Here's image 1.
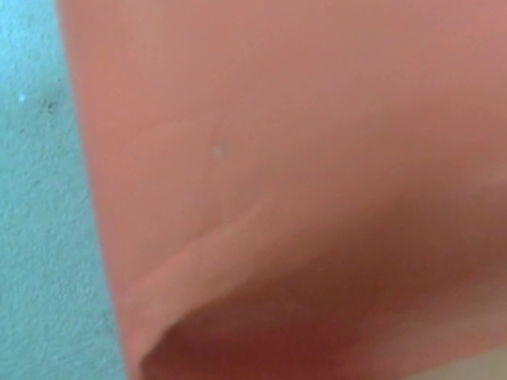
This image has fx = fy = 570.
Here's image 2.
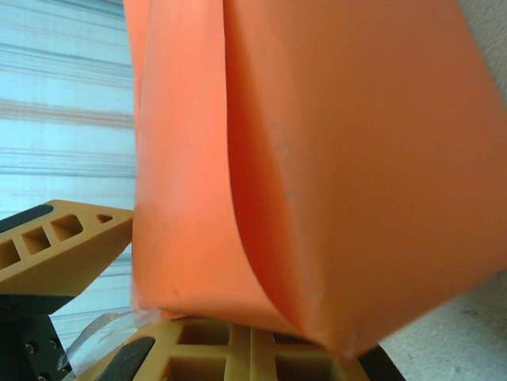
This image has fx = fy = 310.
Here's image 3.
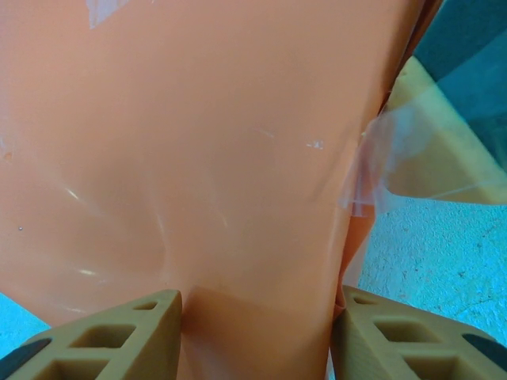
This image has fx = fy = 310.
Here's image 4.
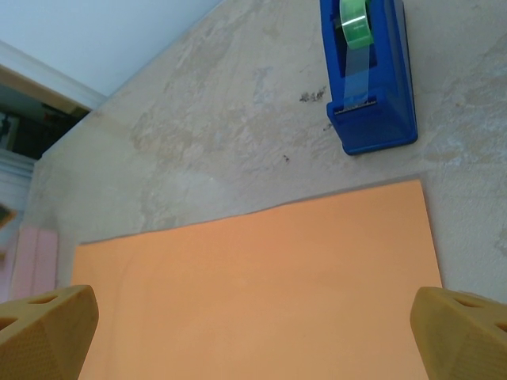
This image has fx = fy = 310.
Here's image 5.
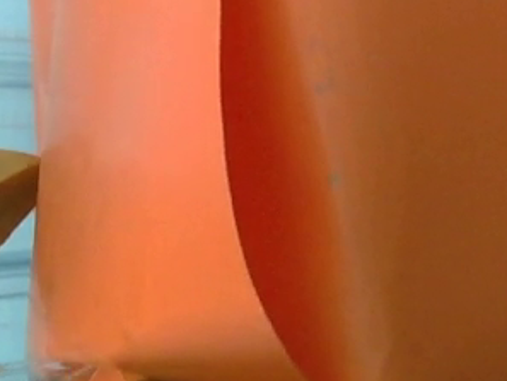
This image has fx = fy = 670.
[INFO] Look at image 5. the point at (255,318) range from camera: 5.5 cm.
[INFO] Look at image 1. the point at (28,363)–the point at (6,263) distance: 2.1 cm.
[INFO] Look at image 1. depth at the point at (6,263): 11.6 cm.
